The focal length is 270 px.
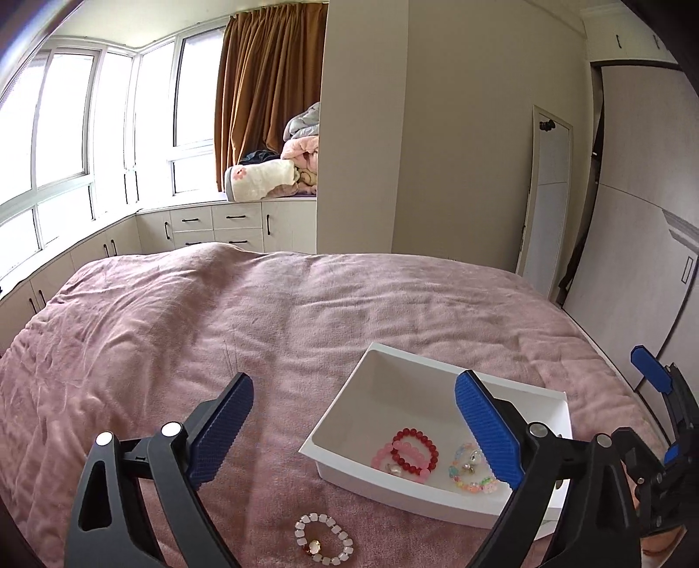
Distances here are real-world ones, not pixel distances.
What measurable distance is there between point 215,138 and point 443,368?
2.231m

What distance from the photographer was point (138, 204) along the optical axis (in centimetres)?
173.6

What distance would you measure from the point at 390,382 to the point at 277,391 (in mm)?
167

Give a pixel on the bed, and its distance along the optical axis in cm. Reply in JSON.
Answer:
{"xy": [306, 315], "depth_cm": 55.1}

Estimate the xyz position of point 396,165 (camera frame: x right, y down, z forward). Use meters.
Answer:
(0.203, -0.629, 1.120)

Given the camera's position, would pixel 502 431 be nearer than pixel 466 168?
Yes

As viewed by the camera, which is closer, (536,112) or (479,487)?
(479,487)

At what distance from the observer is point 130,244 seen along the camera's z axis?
1424 millimetres

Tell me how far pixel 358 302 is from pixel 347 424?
0.319 metres

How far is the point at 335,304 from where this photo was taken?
588mm

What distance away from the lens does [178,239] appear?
5.141 ft

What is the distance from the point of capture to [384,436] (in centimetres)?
33.1

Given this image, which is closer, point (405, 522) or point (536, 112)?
point (405, 522)

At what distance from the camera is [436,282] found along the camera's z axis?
686 mm

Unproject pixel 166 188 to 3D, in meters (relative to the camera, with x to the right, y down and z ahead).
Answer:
(-1.758, -1.071, 1.916)

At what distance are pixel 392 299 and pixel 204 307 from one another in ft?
1.371

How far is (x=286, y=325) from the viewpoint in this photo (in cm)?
51.6

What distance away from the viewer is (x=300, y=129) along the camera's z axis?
1.388m
